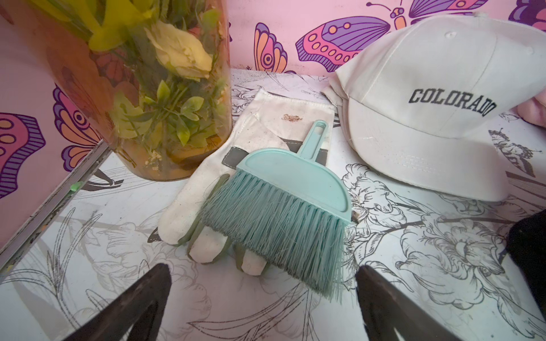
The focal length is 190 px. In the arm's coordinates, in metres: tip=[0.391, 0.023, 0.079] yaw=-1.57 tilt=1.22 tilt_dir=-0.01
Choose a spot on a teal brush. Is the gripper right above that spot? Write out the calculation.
Teal brush: at (289, 189)
Where the gripper would land: (261, 304)
Offset right in the image ~ 0.026 m
Offset up in the image ~ 0.087 m
Image right, in the arm's axes = (cos(yaw), sin(yaw)) = (cos(-1.57), sin(-1.57)) = (0.001, -1.000)
Image up, in the arm's axes = (-sin(yaw), cos(yaw)) = (1.000, 0.001)
Move = offset right * image right + offset up * image up = 0.026 * (0.001, -1.000) + 0.087 * (1.000, 0.001) = (0.087, -0.026) m
New position = tip + move = (0.391, 0.023) + (0.087, -0.026) = (0.478, -0.003) m
Distance to move = sqrt(0.087**2 + (-0.026)**2) = 0.091 m
Lined up (within 0.02 m)? 0.091 >= 0.02, so no
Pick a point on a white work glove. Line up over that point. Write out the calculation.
White work glove: at (182, 212)
Where the gripper would land: (261, 304)
Offset right in the image ~ -0.074 m
Offset up in the image ~ 0.064 m
Image right, in the arm's axes = (cos(yaw), sin(yaw)) = (cos(-1.57), sin(-1.57)) = (0.001, -1.000)
Image up, in the arm's axes = (-sin(yaw), cos(yaw)) = (1.000, 0.001)
Move = offset right * image right + offset up * image up = -0.074 * (0.001, -1.000) + 0.064 * (1.000, 0.001) = (0.064, 0.074) m
New position = tip + move = (0.391, 0.023) + (0.064, 0.074) = (0.455, 0.097) m
Distance to move = sqrt(0.064**2 + 0.074**2) = 0.098 m
Lined up before the move (within 0.02 m)? 0.098 >= 0.02, so no
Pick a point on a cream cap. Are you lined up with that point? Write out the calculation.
Cream cap: at (428, 103)
Where the gripper would land: (261, 304)
Offset right in the image ~ 0.178 m
Offset up in the image ~ 0.160 m
Image right, in the arm's axes = (cos(yaw), sin(yaw)) = (cos(-1.57), sin(-1.57)) = (0.001, -1.000)
Image up, in the arm's axes = (-sin(yaw), cos(yaw)) = (1.000, 0.001)
Move = offset right * image right + offset up * image up = 0.178 * (0.001, -1.000) + 0.160 * (1.000, 0.001) = (0.160, -0.178) m
New position = tip + move = (0.391, 0.023) + (0.160, -0.178) = (0.551, -0.155) m
Distance to move = sqrt(0.160**2 + (-0.178)**2) = 0.239 m
Lined up (within 0.02 m)? 0.239 >= 0.02, so no
